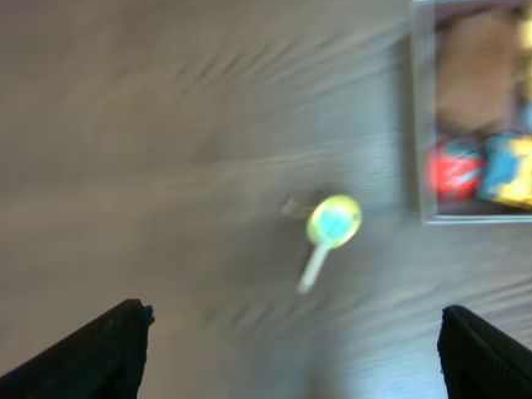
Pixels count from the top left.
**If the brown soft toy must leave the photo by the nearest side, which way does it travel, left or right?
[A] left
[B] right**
B

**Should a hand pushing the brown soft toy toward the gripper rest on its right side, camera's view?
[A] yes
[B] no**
A

